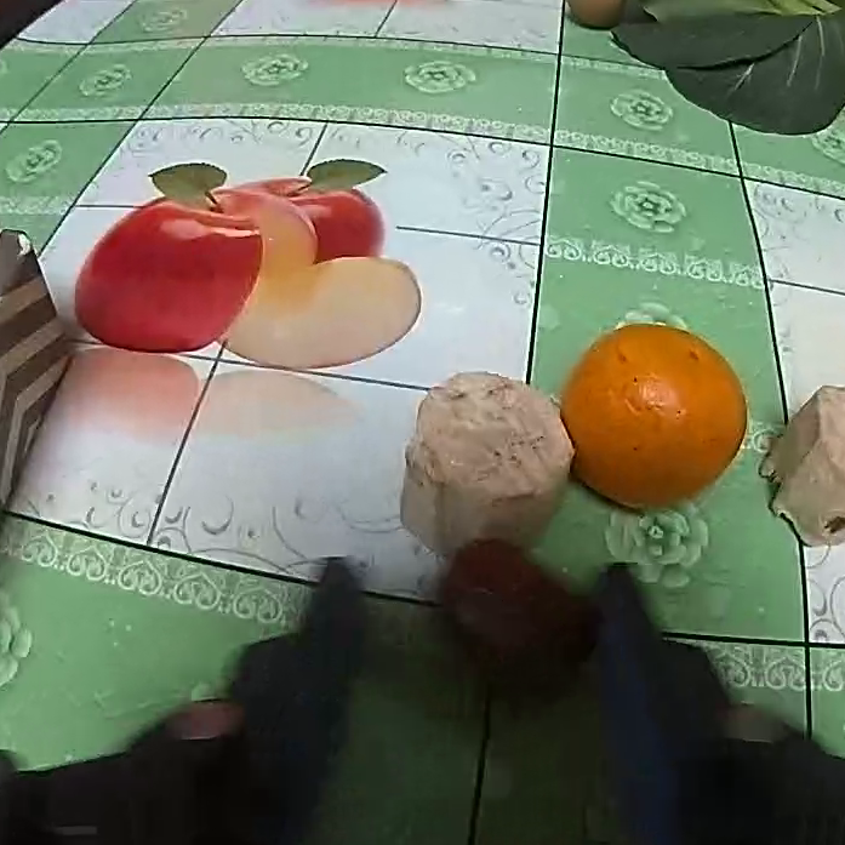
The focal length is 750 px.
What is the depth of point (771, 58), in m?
0.230
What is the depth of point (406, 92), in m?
0.227
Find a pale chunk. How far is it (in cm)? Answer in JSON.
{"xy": [835, 464], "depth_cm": 12.6}
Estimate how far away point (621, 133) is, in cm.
21.8
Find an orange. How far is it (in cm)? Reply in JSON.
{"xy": [654, 410], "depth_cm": 12.5}
